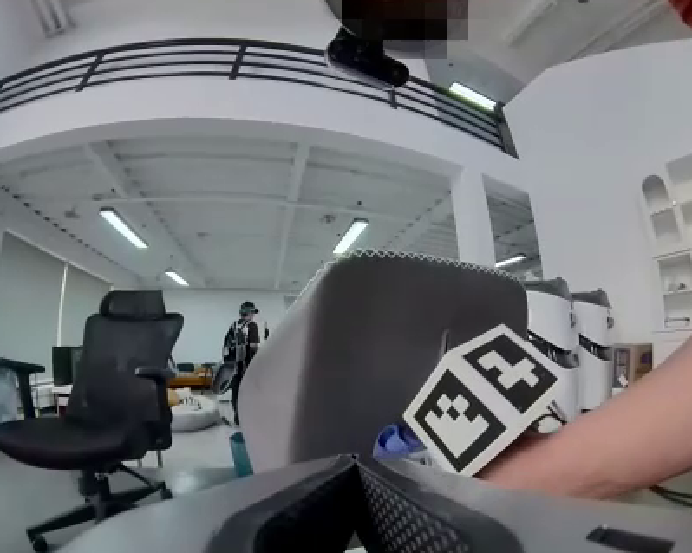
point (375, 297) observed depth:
25 cm
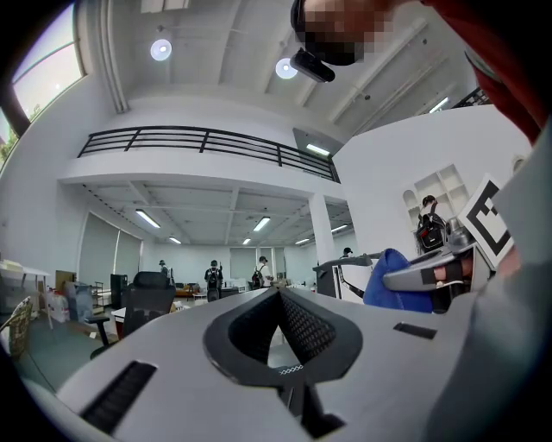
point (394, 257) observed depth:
15 cm
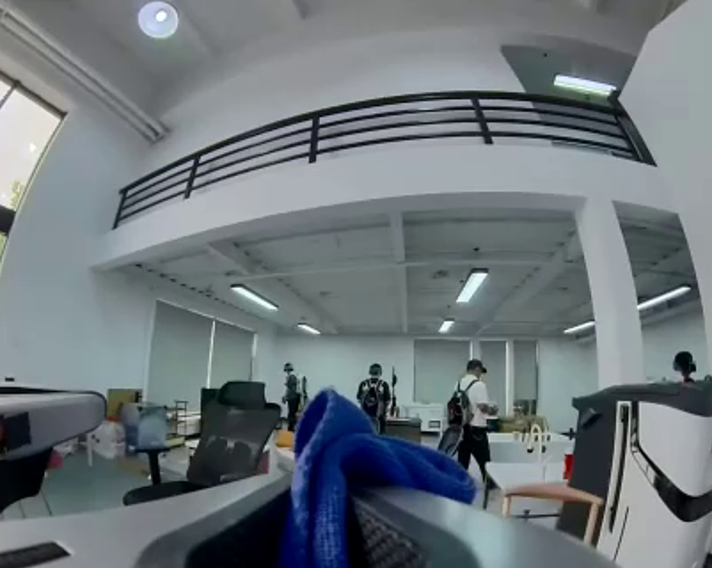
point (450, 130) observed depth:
233 cm
